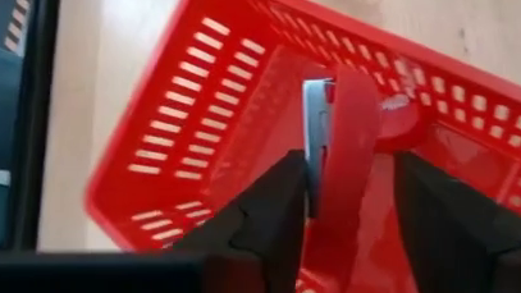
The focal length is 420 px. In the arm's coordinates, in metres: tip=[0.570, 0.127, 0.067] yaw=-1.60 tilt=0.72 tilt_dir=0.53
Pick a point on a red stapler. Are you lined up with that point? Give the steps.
Red stapler: at (347, 164)
Where the gripper would land if lowered vertically: (354, 170)
Error right in the image ~ 0.006 m
Error up in the image ~ -0.001 m
Image right, in the arm's axes = (cos(yaw), sin(yaw)) = (cos(-1.60), sin(-1.60)) = (-0.029, -1.000)
Image up, in the arm's axes = (-sin(yaw), cos(yaw)) = (1.000, -0.029)
Move = error right * image right + error up * image up = 0.006 * (-0.029, -1.000) + (-0.001) * (1.000, -0.029) = (-0.001, -0.006) m
Target = tip + move = (0.570, 0.127) + (-0.001, -0.006) = (0.569, 0.121) m
Length of the move = sqrt((-0.001)**2 + (-0.006)**2) = 0.006 m
Lined up (within 0.02 m)? 0.006 < 0.02, so yes
